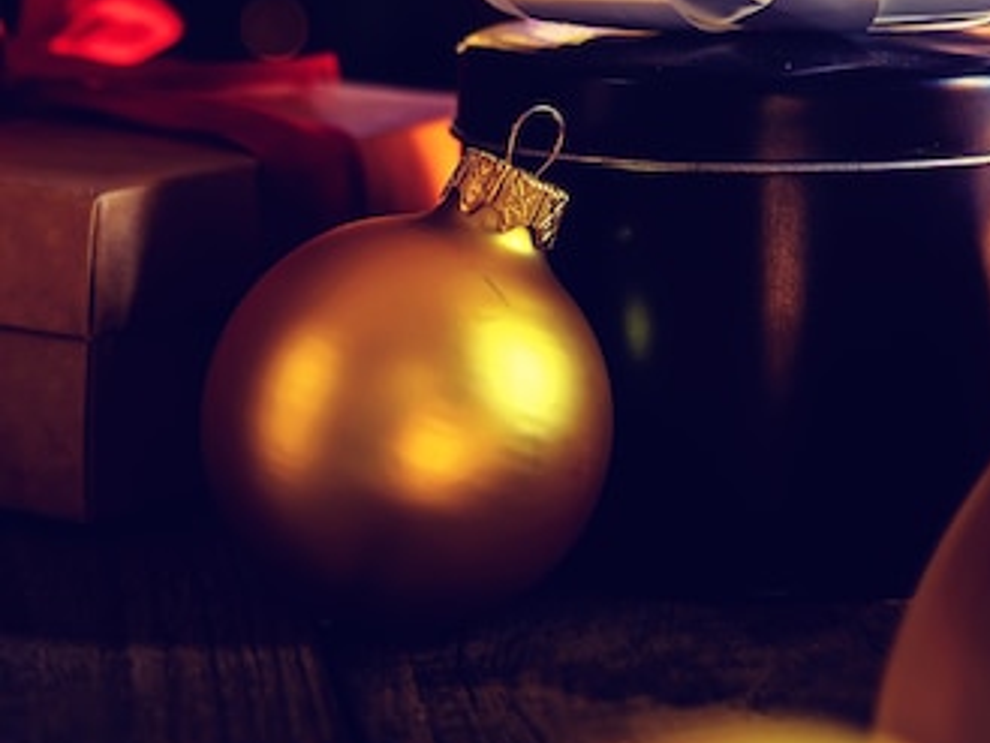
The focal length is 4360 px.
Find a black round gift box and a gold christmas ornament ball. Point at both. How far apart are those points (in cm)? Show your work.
Black round gift box: pixel (798, 278), depth ~ 62.9 cm
Gold christmas ornament ball: pixel (407, 416), depth ~ 59.9 cm
Offset in the image plane ~ 5.7 cm
Depth offset = 62.9 - 59.9 = 3.0 cm
Total distance = sqrt(offset in the image plane**2 + depth offset**2) = sqrt(5.7**2 + 3.0**2) = 6.4 cm
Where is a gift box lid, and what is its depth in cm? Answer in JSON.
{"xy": [762, 94], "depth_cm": 62.7}
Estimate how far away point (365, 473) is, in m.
0.599
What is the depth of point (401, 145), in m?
0.717
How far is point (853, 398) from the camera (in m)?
0.632
